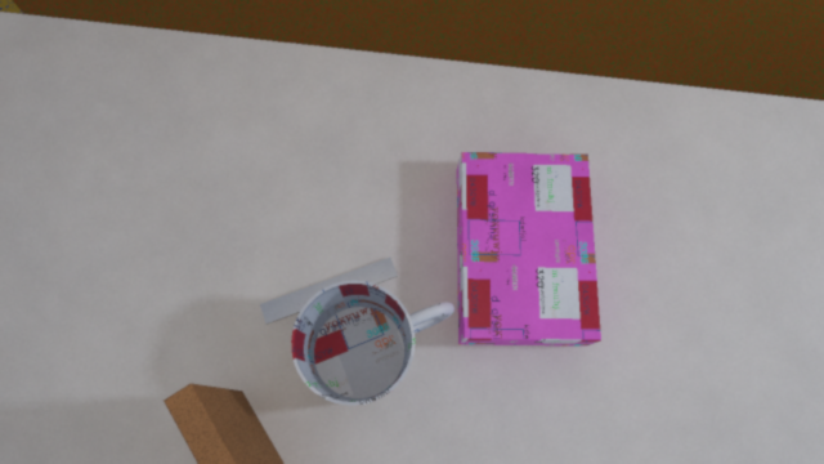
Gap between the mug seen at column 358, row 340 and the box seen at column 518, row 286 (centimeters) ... 0.8
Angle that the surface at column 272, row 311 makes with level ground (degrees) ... 0
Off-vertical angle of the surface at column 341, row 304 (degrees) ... 5
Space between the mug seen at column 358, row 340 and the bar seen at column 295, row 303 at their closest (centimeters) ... 1.0
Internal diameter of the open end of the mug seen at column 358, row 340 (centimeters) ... 8.6
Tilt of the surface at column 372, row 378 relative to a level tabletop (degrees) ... 0
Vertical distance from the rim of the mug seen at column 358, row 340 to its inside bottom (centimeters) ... 8.4
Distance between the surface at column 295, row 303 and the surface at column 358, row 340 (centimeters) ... 6.4
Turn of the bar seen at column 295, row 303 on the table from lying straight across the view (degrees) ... 21
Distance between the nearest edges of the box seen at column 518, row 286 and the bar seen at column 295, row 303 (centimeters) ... 5.4
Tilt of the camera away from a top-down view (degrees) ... 16
